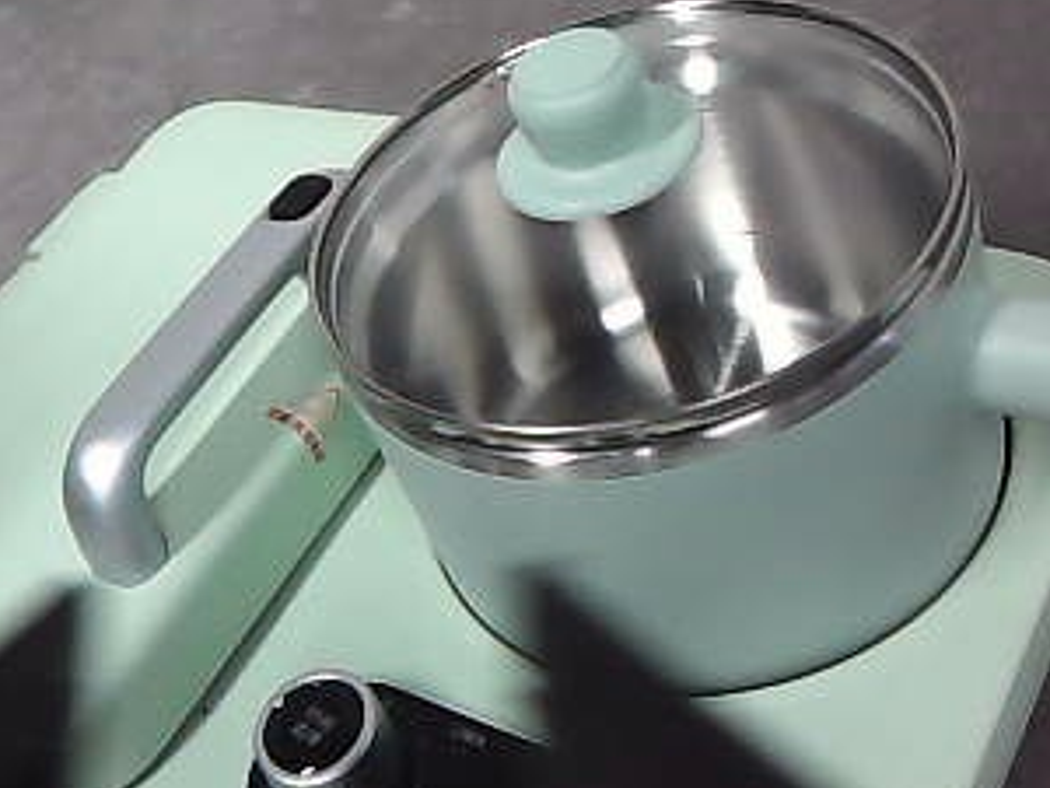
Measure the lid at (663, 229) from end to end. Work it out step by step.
Actual span ~ 15.5 cm
Edge pixels: (333, 344), (958, 128)
Span in the image = sqrt((958 - 333)**2 + (344 - 128)**2) = 661 px
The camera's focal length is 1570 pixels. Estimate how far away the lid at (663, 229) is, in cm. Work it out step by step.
Depth = focal length * actual span / span in the image = 1570 * 15.5 / 661 = 36.8 cm
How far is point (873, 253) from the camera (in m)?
0.365
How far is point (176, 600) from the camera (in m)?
0.426
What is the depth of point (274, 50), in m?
0.810
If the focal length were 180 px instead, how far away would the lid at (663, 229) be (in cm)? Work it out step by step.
Depth = focal length * actual span / span in the image = 180 * 15.5 / 661 = 4.2 cm
